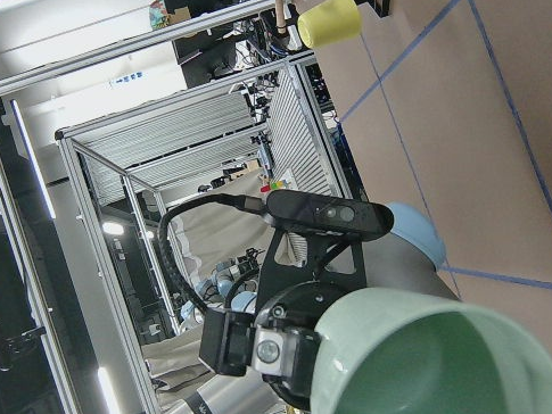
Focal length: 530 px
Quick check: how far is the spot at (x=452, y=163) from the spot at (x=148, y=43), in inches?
About 36.3 in, straight-line.
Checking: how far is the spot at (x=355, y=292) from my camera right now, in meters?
Its depth is about 0.275 m.
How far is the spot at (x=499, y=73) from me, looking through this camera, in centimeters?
It's roughly 66.3 cm from the lens.
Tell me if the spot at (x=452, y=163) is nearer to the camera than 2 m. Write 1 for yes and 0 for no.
1
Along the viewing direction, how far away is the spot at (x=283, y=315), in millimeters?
The camera is 323 mm from the spot at (x=283, y=315).
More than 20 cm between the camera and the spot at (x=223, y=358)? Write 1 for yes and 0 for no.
1
